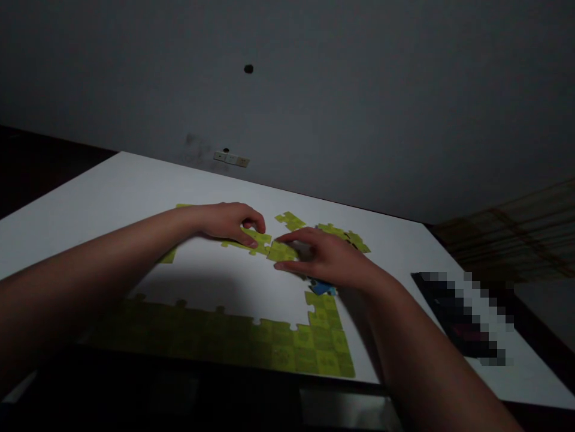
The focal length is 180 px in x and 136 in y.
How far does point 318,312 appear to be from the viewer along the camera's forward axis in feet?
0.979

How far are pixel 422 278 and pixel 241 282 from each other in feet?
1.232

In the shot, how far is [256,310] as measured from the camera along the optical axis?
0.840 ft

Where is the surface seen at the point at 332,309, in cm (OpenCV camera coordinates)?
(6.4, 18.7, 31.4)

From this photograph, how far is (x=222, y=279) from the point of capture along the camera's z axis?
26.2cm

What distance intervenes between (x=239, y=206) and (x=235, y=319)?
0.204m

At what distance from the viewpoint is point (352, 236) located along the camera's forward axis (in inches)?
18.12

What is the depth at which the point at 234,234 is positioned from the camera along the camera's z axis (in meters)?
0.282

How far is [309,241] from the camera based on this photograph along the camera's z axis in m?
0.322

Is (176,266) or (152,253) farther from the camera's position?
(176,266)

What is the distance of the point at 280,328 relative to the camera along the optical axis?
25.4cm

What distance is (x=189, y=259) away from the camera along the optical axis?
26.3cm

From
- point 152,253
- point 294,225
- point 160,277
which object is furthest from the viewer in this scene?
point 294,225

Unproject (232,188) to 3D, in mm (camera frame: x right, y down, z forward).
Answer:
(-128, -86, 414)

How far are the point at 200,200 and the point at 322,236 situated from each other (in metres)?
0.249

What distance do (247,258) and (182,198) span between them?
0.207 meters

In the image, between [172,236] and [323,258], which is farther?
[323,258]

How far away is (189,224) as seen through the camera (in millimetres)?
215

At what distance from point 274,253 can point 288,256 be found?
1.03 inches

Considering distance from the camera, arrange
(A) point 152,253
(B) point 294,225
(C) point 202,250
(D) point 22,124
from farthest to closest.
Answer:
(D) point 22,124 > (B) point 294,225 > (C) point 202,250 > (A) point 152,253

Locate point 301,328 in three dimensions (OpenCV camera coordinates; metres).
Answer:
(0.017, 0.201, 0.269)

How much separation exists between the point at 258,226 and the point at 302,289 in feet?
0.505
